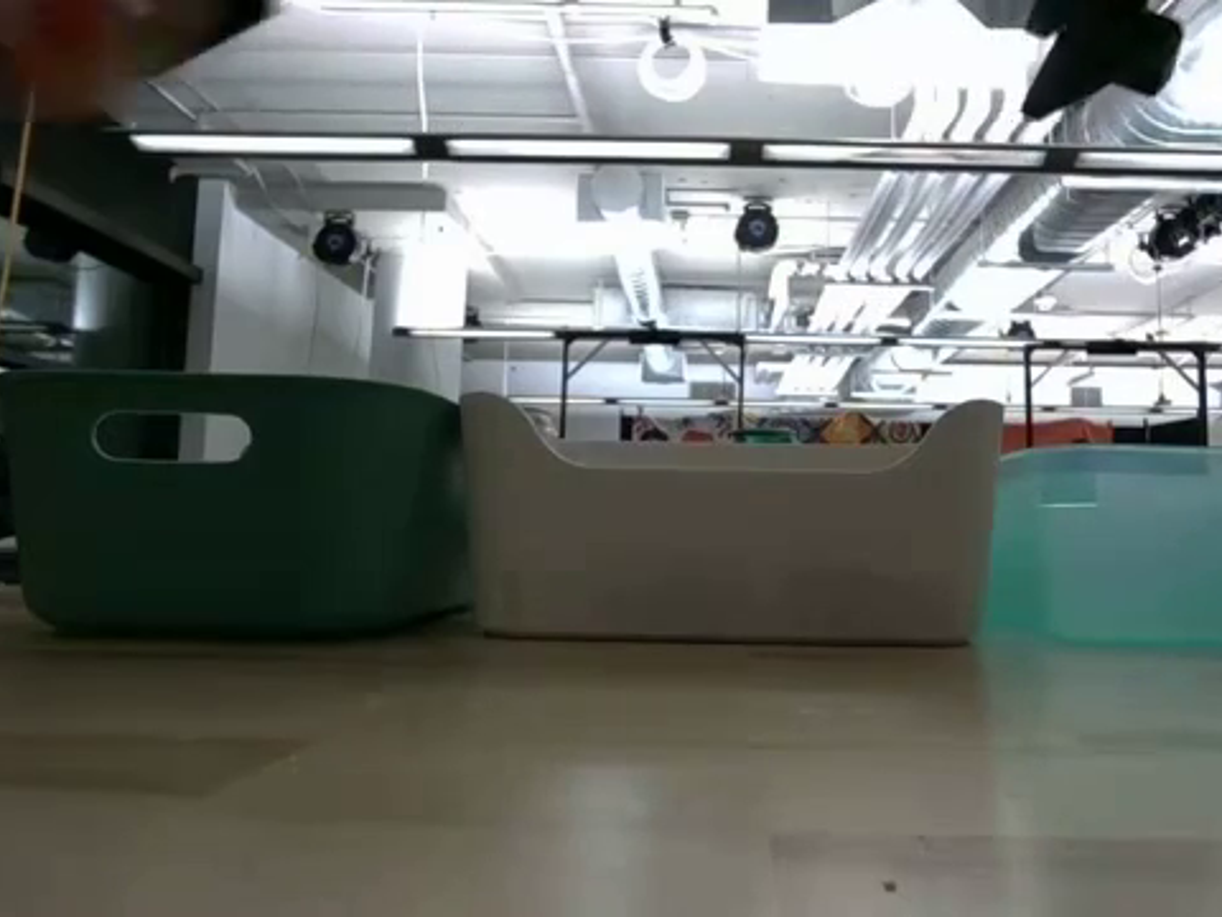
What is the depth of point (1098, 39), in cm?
39.1
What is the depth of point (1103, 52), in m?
0.388
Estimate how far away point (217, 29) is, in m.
0.294
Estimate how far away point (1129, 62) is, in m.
0.392
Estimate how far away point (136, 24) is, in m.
0.292
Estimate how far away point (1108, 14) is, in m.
0.395
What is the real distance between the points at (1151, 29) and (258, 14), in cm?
38.1
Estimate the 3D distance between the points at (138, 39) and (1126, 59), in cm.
40.9
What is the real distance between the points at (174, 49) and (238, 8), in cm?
2.6
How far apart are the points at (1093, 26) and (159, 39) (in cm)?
39.4
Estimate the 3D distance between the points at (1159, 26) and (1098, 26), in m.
0.026
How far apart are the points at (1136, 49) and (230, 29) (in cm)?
38.2
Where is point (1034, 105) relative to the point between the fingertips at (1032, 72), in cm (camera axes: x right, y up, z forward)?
0.9, -0.6, 2.1
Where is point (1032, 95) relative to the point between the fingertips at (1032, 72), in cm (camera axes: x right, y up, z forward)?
0.9, 0.0, 2.3
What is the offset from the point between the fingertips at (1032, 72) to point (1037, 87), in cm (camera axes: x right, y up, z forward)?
1.1, 0.4, 2.3
